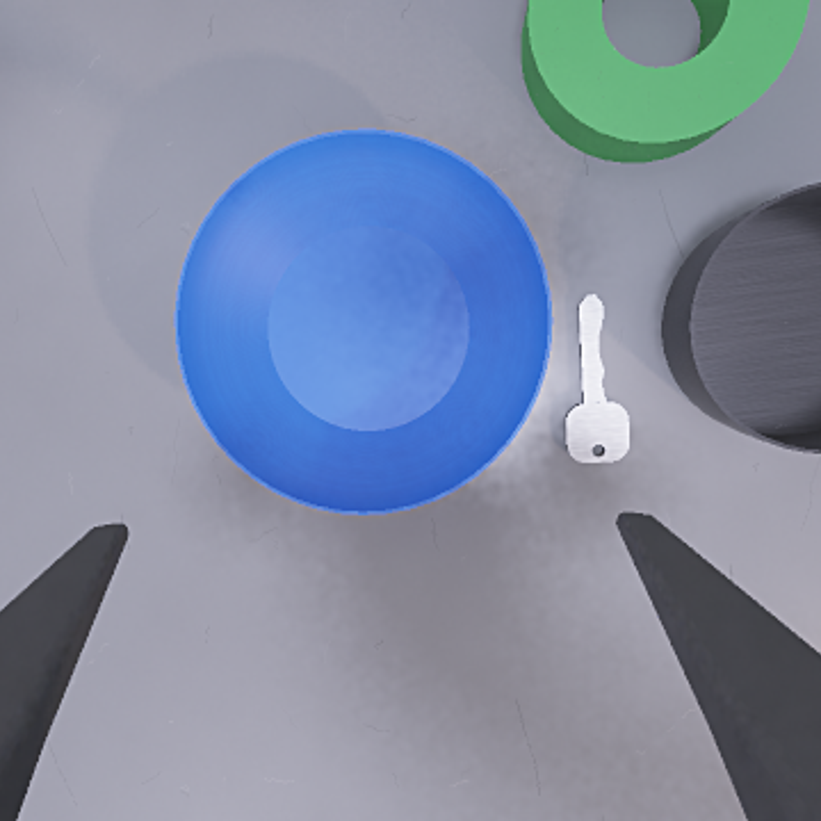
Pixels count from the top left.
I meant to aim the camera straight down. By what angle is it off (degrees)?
8°
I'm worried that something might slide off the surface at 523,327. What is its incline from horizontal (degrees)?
47°
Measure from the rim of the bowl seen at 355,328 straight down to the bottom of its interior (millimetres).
21 millimetres
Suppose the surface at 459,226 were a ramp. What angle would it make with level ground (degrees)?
41°
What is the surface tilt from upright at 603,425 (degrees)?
90°
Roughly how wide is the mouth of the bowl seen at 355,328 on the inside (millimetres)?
106 millimetres
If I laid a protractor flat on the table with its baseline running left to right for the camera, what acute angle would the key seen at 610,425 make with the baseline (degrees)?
86°
